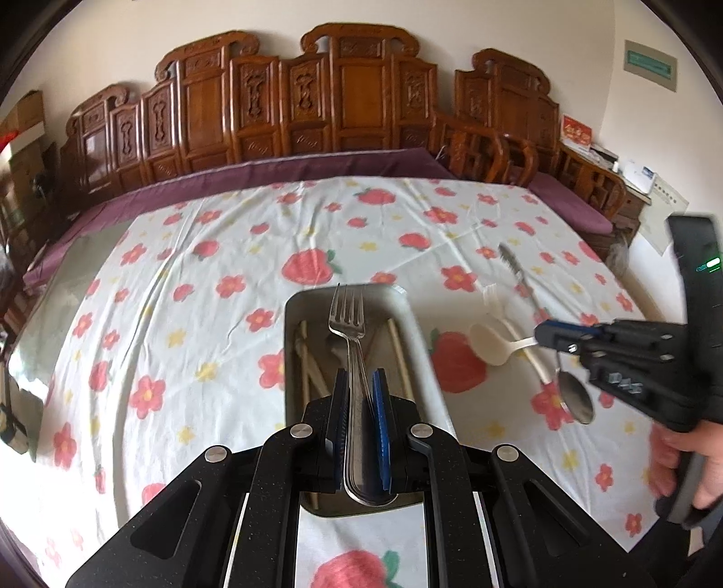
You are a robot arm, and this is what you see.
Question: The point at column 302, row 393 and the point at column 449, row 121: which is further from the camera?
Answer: point at column 449, row 121

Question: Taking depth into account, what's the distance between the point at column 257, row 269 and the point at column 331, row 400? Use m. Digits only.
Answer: 0.324

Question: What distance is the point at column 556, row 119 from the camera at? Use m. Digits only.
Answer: 1.013

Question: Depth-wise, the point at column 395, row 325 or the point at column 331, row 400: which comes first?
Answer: point at column 331, row 400

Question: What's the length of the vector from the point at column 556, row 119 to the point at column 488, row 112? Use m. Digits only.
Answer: 0.509

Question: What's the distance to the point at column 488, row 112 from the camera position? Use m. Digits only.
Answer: 1.014

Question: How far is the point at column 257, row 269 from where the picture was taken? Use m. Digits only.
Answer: 0.375

